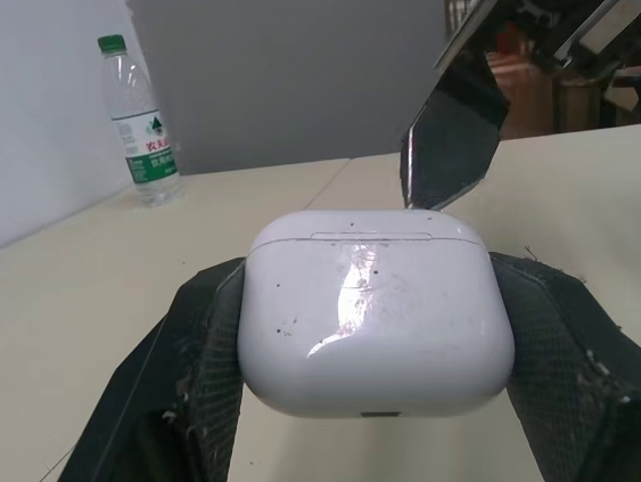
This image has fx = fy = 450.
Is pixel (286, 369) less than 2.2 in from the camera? No.
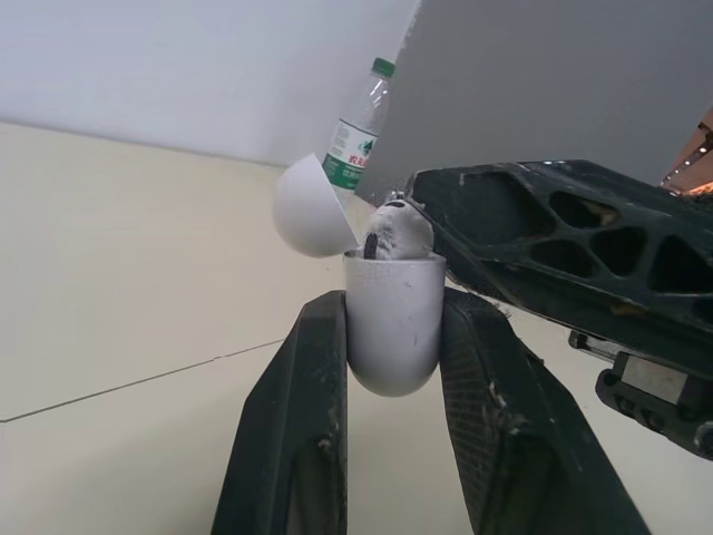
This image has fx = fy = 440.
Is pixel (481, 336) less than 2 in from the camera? No.
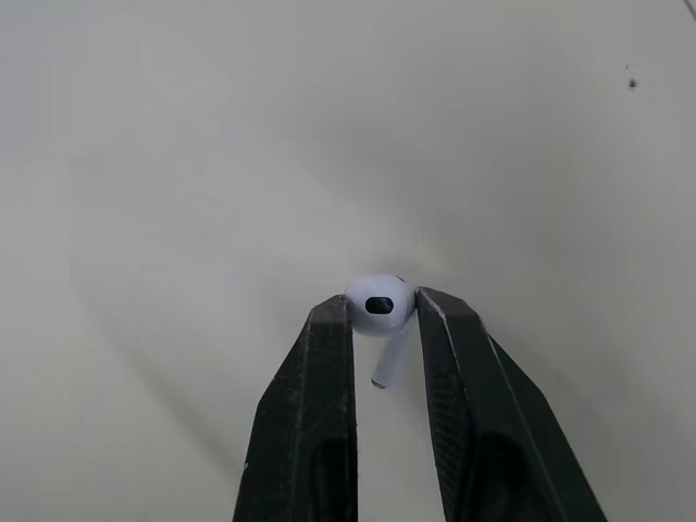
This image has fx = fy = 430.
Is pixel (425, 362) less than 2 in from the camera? No.
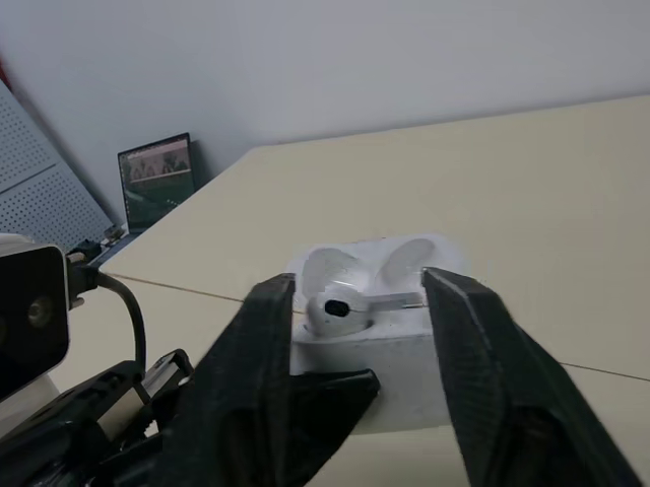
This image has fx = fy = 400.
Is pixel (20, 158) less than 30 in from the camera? No.
